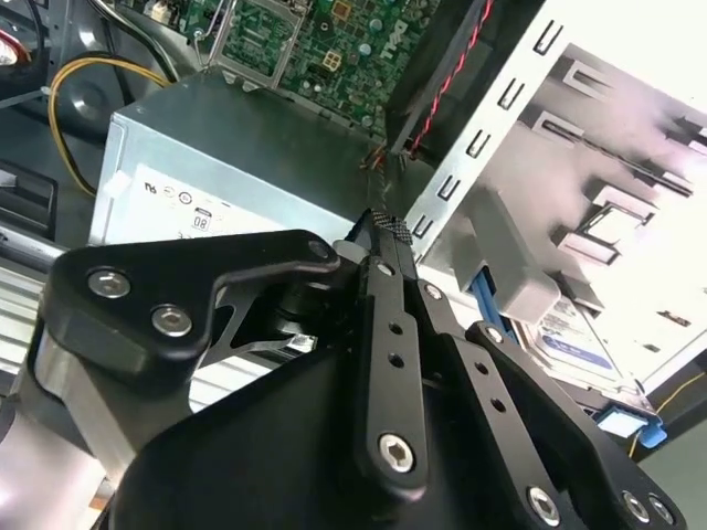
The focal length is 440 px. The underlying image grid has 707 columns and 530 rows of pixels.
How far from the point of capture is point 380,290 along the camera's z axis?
10.9 cm

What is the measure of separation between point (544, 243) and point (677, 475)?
1.864 meters

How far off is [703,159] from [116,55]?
451mm

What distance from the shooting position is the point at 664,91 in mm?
323

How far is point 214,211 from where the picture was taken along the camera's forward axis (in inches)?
8.58

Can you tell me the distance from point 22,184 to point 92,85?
0.151 m

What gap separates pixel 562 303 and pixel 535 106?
0.163 m

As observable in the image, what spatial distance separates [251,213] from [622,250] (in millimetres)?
337

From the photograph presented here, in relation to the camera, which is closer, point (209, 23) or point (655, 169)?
point (209, 23)

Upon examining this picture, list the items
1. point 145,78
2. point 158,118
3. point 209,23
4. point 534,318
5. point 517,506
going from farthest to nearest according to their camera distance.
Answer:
point 145,78
point 209,23
point 534,318
point 158,118
point 517,506

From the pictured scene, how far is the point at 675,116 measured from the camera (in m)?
0.328

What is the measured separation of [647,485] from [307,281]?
8.2 centimetres

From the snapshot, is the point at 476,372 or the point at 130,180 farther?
the point at 130,180

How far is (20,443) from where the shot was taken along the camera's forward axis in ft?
1.271

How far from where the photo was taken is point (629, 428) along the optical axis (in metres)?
0.290

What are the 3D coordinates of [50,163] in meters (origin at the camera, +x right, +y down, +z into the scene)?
(-0.202, -0.067, 0.291)

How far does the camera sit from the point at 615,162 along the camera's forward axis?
1.142ft

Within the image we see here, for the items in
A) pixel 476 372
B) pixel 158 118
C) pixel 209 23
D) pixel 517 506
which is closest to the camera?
pixel 517 506

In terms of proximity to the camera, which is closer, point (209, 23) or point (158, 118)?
point (158, 118)

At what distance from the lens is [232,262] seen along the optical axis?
3.65 inches

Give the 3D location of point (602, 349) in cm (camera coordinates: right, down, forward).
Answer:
(19.0, 6.5, 32.9)

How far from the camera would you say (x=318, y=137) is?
292 millimetres

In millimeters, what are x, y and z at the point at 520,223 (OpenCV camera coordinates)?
(147, -34, 380)
